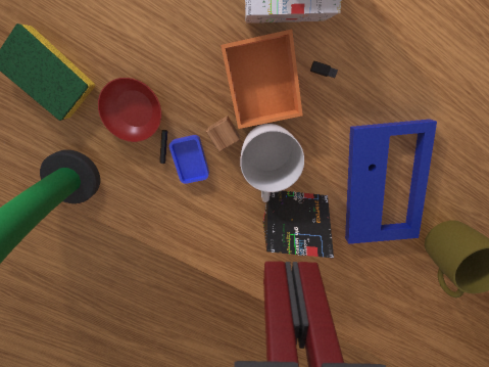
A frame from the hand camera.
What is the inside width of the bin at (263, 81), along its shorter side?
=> 3.4 in
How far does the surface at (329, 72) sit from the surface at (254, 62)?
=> 4.4 in
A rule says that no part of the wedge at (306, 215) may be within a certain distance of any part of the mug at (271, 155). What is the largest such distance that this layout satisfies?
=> 0.7 in
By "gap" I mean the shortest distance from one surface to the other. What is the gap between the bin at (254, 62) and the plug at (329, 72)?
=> 1.0 in
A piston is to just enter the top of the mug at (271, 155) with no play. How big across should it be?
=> 3.5 in
